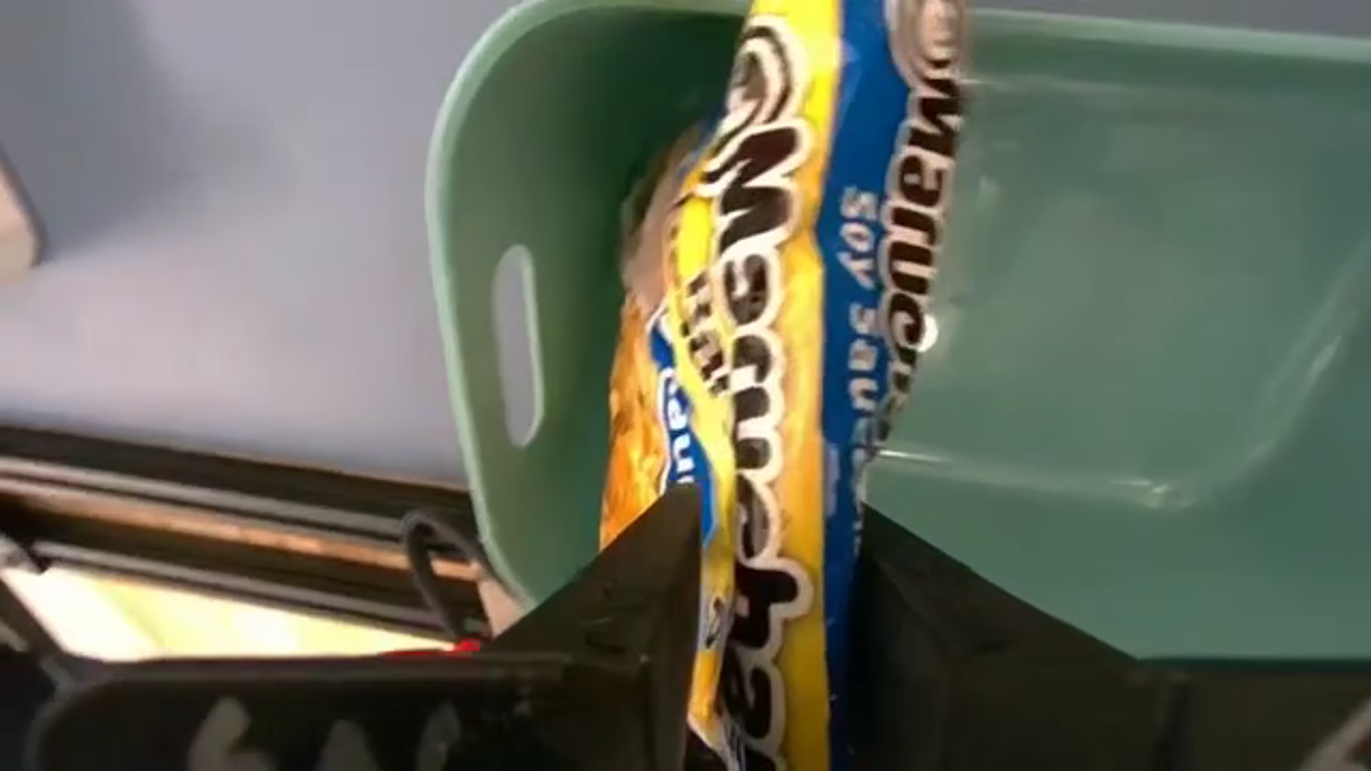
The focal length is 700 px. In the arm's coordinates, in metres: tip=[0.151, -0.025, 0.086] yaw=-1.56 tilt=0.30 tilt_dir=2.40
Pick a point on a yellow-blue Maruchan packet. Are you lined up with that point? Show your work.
Yellow-blue Maruchan packet: pixel (797, 367)
Going straight down, the gripper lands at: (801, 280)
Gap right in the image ~ 0.005 m
Gap up in the image ~ 0.037 m (measured parallel to the ground, though from here the point appears below the landing spot)
Image right, in the arm's axes = (cos(yaw), sin(yaw)) = (cos(-1.56), sin(-1.56)) = (0.011, -1.000)
Image up, in the arm's axes = (-sin(yaw), cos(yaw)) = (1.000, 0.011)
Move = gap right * image right + gap up * image up = 0.005 * (0.011, -1.000) + 0.037 * (1.000, 0.011) = (0.037, -0.005) m
Goal = tip + move = (0.151, -0.025) + (0.037, -0.005) = (0.188, -0.030) m
Length of the move = sqrt(0.037**2 + (-0.005)**2) = 0.037 m
Lined up (within 0.02 m)? 0.037 >= 0.02, so no
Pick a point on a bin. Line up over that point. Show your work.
Bin: pixel (1115, 322)
Going straight down, the gripper lands at: (801, 280)
Gap right in the image ~ 0.080 m
Gap up in the image ~ -0.004 m
Image right, in the arm's axes = (cos(yaw), sin(yaw)) = (cos(-1.56), sin(-1.56)) = (0.011, -1.000)
Image up, in the arm's axes = (-sin(yaw), cos(yaw)) = (1.000, 0.011)
Move = gap right * image right + gap up * image up = 0.080 * (0.011, -1.000) + (-0.004) * (1.000, 0.011) = (-0.003, -0.080) m
Goal = tip + move = (0.151, -0.025) + (-0.003, -0.080) = (0.148, -0.105) m
Length of the move = sqrt((-0.003)**2 + (-0.080)**2) = 0.080 m
Lined up to begin with (within 0.02 m)? 0.080 >= 0.02, so no
